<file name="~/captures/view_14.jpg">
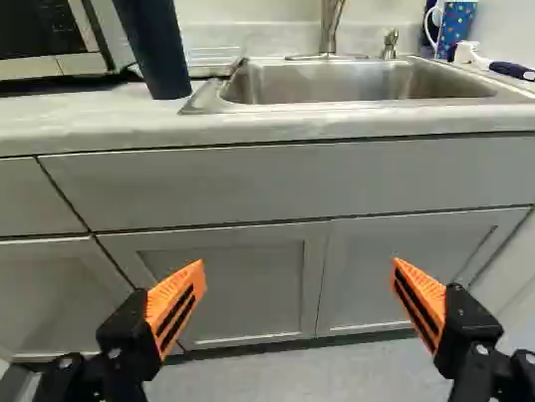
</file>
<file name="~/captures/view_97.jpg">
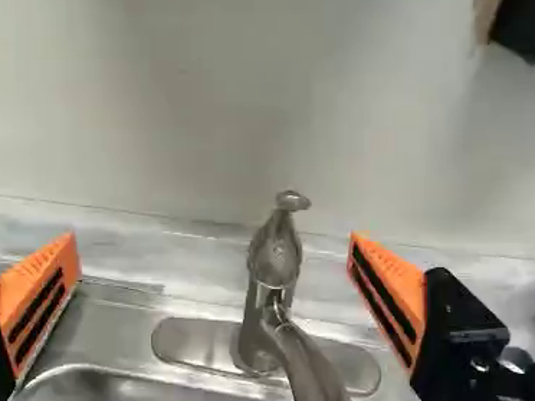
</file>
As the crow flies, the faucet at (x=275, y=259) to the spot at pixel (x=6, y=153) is 35.3cm.
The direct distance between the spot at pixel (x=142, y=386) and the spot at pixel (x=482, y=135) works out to 43.6cm.
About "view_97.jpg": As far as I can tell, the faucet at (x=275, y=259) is 29.9cm from the camera.
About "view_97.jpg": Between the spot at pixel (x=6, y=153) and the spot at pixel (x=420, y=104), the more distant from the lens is the spot at pixel (x=6, y=153).
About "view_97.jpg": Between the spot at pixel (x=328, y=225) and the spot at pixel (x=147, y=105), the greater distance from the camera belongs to the spot at pixel (x=328, y=225).
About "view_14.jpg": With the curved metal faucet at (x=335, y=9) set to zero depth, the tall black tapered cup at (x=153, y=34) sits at -24.7cm.
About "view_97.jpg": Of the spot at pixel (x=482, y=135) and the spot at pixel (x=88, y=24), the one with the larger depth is the spot at pixel (x=482, y=135).
